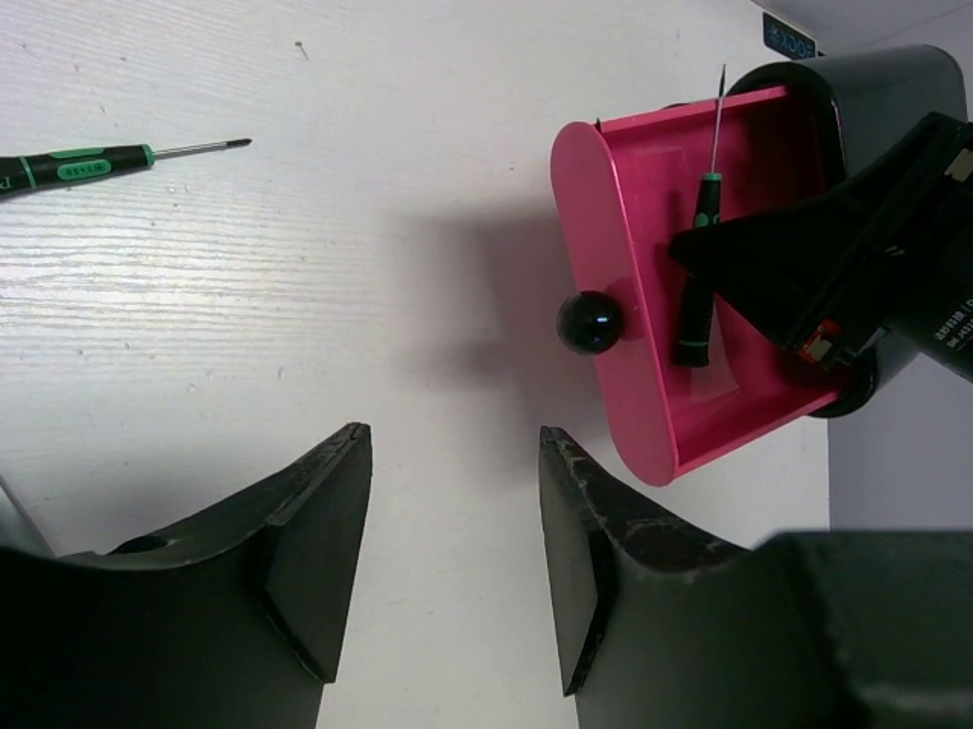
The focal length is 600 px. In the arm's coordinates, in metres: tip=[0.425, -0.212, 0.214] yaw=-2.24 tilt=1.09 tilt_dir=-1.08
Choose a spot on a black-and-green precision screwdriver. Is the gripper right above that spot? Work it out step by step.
Black-and-green precision screwdriver: pixel (28, 173)
Spot straight below the gripper: (238, 421)
Gap right in the picture ≈ -0.091 m
Gap up in the picture ≈ 0.104 m
Picture right, in the arm's axes = (cos(yaw), sin(yaw)) = (cos(-2.24), sin(-2.24)) = (-0.620, -0.784)
Picture up, in the arm's axes = (-sin(yaw), cos(yaw)) = (0.784, -0.620)
Move = gap right × picture right + gap up × picture up = -0.091 × (-0.620, -0.784) + 0.104 × (0.784, -0.620) = (0.138, 0.007) m
Goal = tip + move = (0.425, -0.212) + (0.138, 0.007) = (0.563, -0.205) m
Length of the move = √(0.138² + 0.007²) = 0.138 m
Lined up (within 0.02 m)? 0.138 ≥ 0.02, so no
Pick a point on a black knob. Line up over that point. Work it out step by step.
Black knob: pixel (589, 318)
Spot straight below the gripper: (238, 421)
Gap right in the picture ≈ 0.114 m
Gap up in the picture ≈ 0.048 m
Picture right, in the arm's axes = (cos(yaw), sin(yaw)) = (cos(-2.24), sin(-2.24)) = (-0.620, -0.784)
Picture up, in the arm's axes = (-sin(yaw), cos(yaw)) = (0.784, -0.620)
Move = gap right × picture right + gap up × picture up = 0.114 × (-0.620, -0.784) + 0.048 × (0.784, -0.620) = (-0.033, -0.119) m
Goal = tip + move = (0.425, -0.212) + (-0.033, -0.119) = (0.392, -0.331) m
Length of the move = √((-0.033)² + (-0.119)²) = 0.123 m
Already lined up (within 0.02 m)? 0.123 ≥ 0.02, so no
